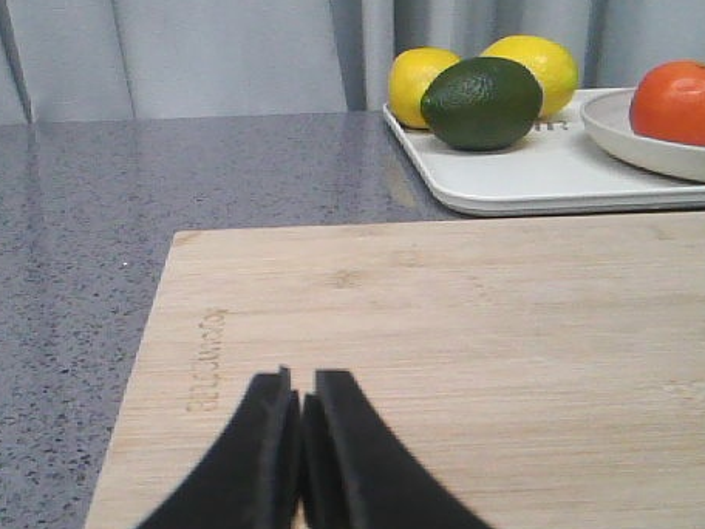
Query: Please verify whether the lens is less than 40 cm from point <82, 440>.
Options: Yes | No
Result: Yes
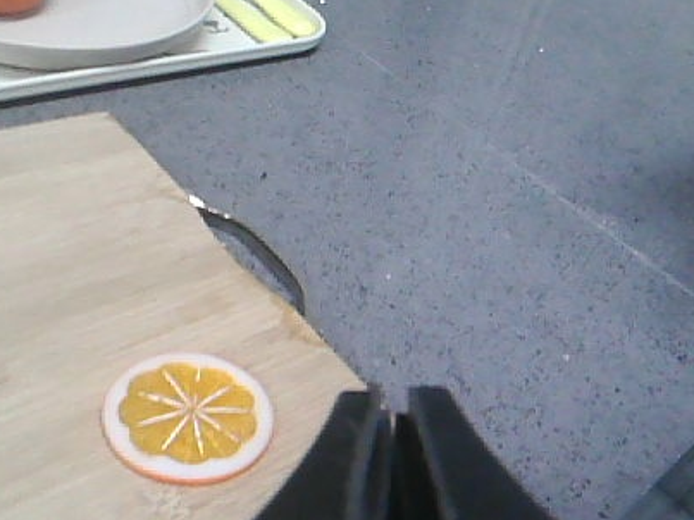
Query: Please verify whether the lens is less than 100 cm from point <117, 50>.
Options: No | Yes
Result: Yes
